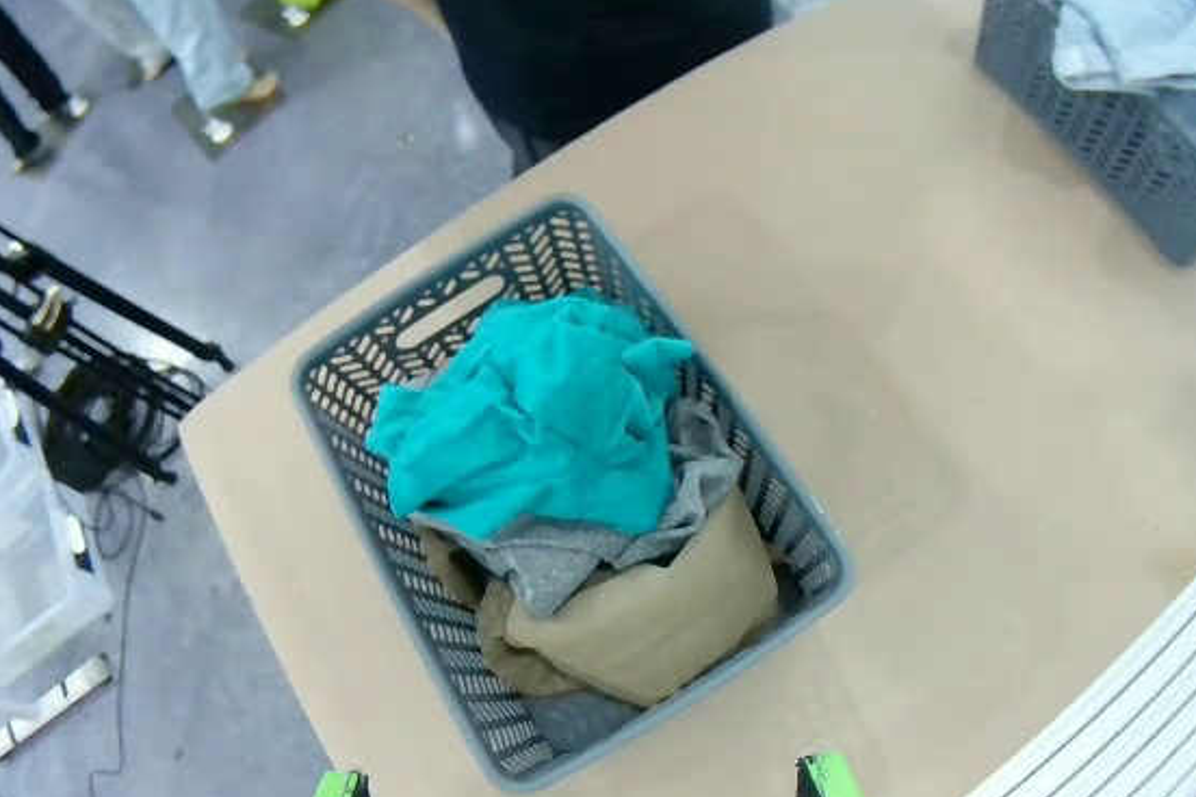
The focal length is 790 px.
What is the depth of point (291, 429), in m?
0.618
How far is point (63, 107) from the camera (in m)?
2.138
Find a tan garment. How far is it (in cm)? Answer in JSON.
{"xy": [642, 631], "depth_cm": 42.0}
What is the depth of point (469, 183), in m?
1.684
